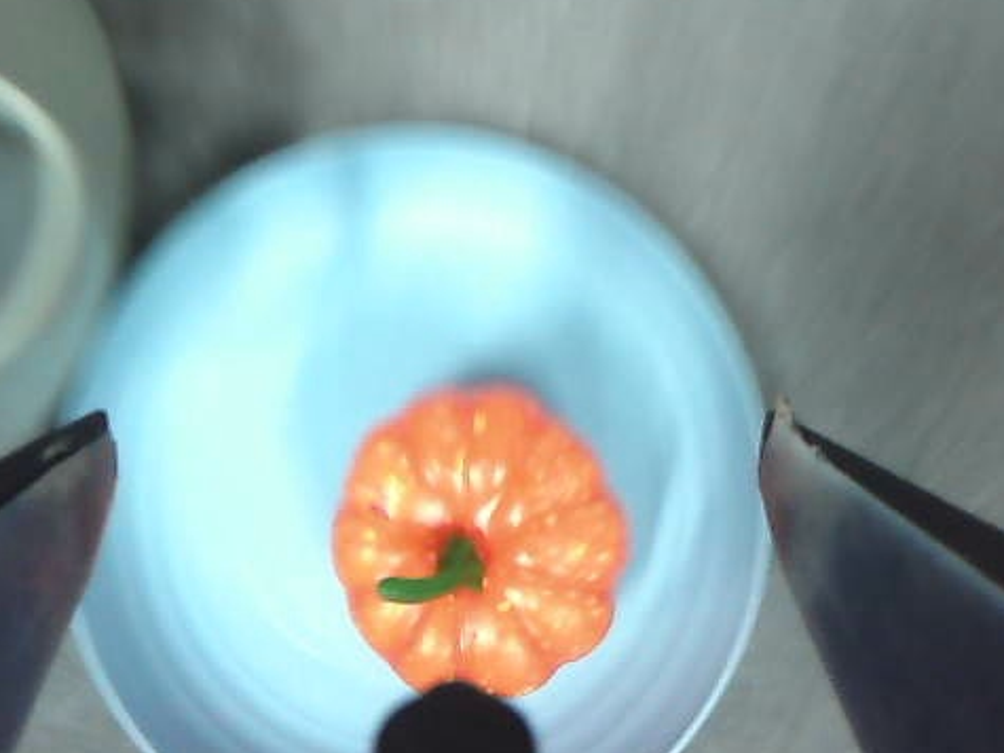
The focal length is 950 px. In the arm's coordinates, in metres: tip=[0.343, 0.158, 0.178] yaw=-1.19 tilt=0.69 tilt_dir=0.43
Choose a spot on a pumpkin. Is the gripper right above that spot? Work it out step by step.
Pumpkin: pixel (476, 561)
Going straight down, the gripper lands at: (451, 493)
Offset right in the picture ≈ 0.007 m
Offset up in the picture ≈ -0.016 m
Picture right, in the arm's axes = (cos(yaw), sin(yaw)) = (cos(-1.19), sin(-1.19)) = (0.372, -0.928)
Picture up, in the arm's axes = (-sin(yaw), cos(yaw)) = (0.928, 0.372)
Move = offset right · picture right + offset up · picture up = 0.007 · (0.372, -0.928) + (-0.016) · (0.928, 0.372) = (-0.012, -0.012) m
Target = tip + move = (0.343, 0.158) + (-0.012, -0.012) = (0.331, 0.146) m
Distance to move = √((-0.012)² + (-0.012)²) = 0.017 m
Lined up (within 0.02 m)? 0.017 < 0.02, so yes
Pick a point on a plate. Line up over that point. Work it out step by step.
Plate: pixel (235, 449)
Going straight down, the gripper lands at: (451, 493)
Offset right in the picture ≈ -0.067 m
Offset up in the picture ≈ 0.016 m
Picture right, in the arm's axes = (cos(yaw), sin(yaw)) = (cos(-1.19), sin(-1.19)) = (0.372, -0.928)
Picture up, in the arm's axes = (-sin(yaw), cos(yaw)) = (0.928, 0.372)
Move = offset right · picture right + offset up · picture up = -0.067 · (0.372, -0.928) + 0.016 · (0.928, 0.372) = (-0.010, 0.068) m
Target = tip + move = (0.343, 0.158) + (-0.010, 0.068) = (0.333, 0.226) m
Distance to move = √((-0.010)² + 0.068²) = 0.069 m
Lined up already (within 0.02 m)? 0.069 ≥ 0.02, so no
